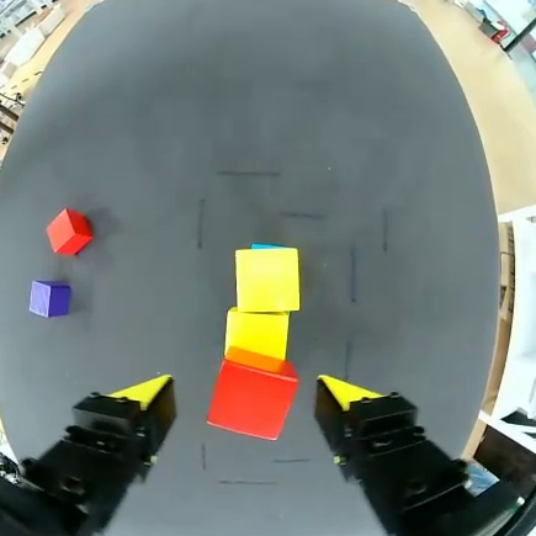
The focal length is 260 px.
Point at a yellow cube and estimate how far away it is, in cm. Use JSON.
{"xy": [266, 271], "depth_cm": 12.3}
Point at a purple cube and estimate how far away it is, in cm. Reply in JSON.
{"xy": [51, 296], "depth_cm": 18.4}
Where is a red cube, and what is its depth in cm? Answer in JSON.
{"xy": [253, 397], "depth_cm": 9.5}
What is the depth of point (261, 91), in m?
0.21
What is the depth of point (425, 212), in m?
0.21
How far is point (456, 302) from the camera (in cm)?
21.0
